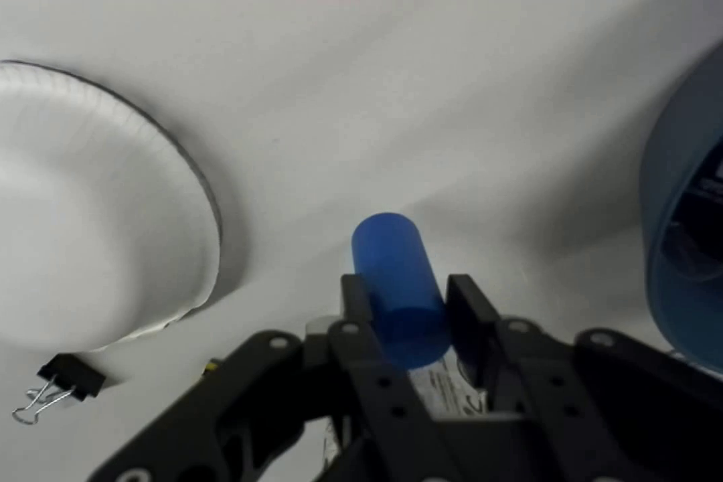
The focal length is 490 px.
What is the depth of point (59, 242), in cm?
19.5
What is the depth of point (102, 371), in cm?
30.9
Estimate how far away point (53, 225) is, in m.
0.191
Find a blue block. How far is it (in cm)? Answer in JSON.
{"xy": [397, 281], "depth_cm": 16.7}
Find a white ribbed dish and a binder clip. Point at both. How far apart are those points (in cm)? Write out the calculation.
White ribbed dish: at (43, 207), depth ~ 18.8 cm
Binder clip: at (73, 377), depth ~ 29.5 cm
Offset across the image ~ 10.3 cm
Depth offset = 29.5 - 18.8 = 10.7 cm
Distance = sqrt(offset across the image**2 + depth offset**2) = sqrt(10.3**2 + 10.7**2) = 14.9 cm
